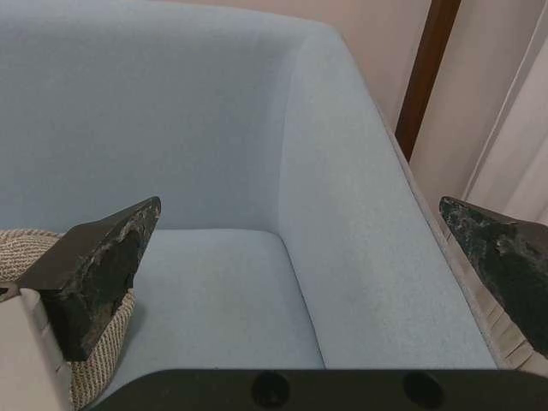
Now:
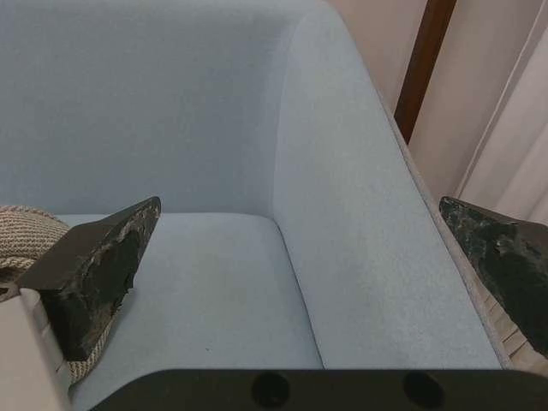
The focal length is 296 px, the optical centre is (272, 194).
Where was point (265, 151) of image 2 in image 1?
[270, 167]
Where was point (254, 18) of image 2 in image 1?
[259, 41]
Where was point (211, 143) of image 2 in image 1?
[216, 161]
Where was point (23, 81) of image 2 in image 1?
[36, 105]
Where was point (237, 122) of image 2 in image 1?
[242, 141]
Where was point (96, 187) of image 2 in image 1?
[104, 204]
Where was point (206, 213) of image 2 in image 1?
[212, 229]
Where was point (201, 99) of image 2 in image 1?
[207, 119]
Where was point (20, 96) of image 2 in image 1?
[33, 119]
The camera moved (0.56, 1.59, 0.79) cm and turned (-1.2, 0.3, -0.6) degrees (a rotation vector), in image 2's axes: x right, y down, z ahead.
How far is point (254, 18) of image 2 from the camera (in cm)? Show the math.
In image 1: (259, 41)
Lens distortion: small
Without the rotation = (259, 41) rotated by (1.2, -0.3, 0.6) degrees = (259, 33)
Parallax in y = 33 - 18 = 15 px
Pixels from centre = 33 - 194 = -161 px
Depth = (focal length * move down - pixels from centre * move ahead) / parallax = (296 * 1.59 - (-161) * 0.79) / 15 = (470.64 - (-127.19)) / 15 = 597.83 / 15 = 39.9 cm
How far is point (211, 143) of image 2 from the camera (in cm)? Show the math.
In image 1: (216, 161)
Lens distortion: small
Without the rotation = (216, 161) rotated by (1.2, -0.3, 0.6) degrees = (215, 154)
Parallax in y = 154 - 143 = 11 px
Pixels from centre = 154 - 194 = -40 px
Depth = (focal length * move down - pixels from centre * move ahead) / parallax = (296 * 1.59 - (-40) * 0.79) / 11 = (470.64 - (-31.6)) / 11 = 502.24 / 11 = 45.7 cm
